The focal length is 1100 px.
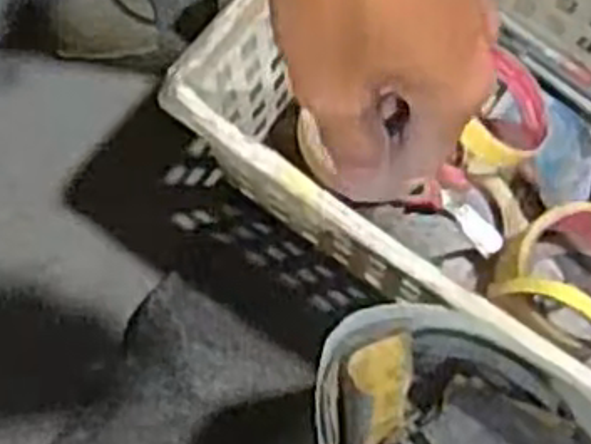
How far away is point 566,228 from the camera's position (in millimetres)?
683

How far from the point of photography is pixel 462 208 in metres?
0.67

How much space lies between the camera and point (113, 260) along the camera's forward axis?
0.70 m

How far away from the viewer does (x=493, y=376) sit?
60.6cm

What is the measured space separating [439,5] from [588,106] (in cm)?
44.7

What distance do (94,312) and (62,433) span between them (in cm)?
7.7

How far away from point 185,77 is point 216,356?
0.19 metres

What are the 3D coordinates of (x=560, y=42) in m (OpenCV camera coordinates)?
(0.172, -0.117, 0.708)

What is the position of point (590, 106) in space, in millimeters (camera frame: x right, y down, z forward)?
(194, -76, 717)

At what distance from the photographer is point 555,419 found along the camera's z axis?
59.1 centimetres

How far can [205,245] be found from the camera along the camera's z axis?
2.297ft

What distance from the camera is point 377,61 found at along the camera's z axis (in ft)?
1.01

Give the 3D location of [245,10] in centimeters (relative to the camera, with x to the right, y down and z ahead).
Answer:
(-2.6, -11.2, 57.8)

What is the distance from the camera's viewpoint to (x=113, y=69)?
73.7cm

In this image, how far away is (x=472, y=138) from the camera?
0.65m
